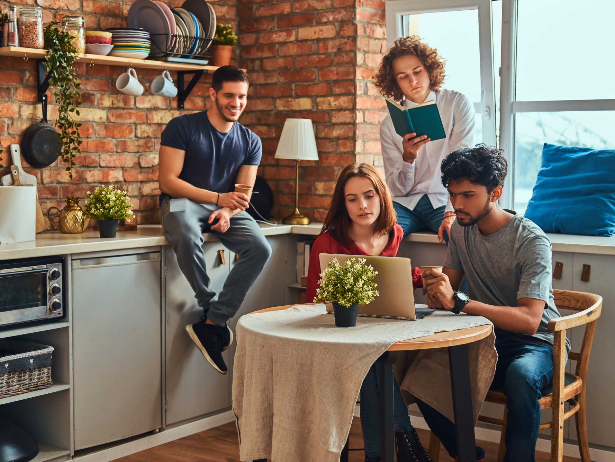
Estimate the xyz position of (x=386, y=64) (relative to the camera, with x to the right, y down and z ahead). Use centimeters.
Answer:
(37, -79, 324)

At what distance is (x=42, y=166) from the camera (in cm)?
311

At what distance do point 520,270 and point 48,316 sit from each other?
5.74ft

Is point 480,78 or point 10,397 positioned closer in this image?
point 10,397

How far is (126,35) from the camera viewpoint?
10.4 feet

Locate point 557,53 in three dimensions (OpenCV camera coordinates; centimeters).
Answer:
(121, -86, 332)

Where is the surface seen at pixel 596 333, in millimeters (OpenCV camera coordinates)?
(1188, 419, 2809)

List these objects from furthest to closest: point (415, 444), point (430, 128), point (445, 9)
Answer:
point (445, 9) > point (430, 128) > point (415, 444)

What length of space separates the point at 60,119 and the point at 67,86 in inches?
5.7

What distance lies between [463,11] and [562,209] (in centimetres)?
115

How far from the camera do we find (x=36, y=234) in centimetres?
297

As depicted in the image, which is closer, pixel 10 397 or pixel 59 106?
pixel 10 397

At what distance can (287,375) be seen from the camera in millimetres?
1857

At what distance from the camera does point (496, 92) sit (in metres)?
3.51

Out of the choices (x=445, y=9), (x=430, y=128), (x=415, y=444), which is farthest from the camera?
(x=445, y=9)

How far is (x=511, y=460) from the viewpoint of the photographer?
2.09 m

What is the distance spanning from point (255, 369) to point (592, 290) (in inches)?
62.6

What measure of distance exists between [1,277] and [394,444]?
59.5 inches

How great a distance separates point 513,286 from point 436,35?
1.72 m

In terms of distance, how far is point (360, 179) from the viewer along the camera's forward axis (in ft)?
8.08

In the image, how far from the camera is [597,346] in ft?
9.21

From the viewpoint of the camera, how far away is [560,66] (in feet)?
10.9

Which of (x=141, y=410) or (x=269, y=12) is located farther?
(x=269, y=12)
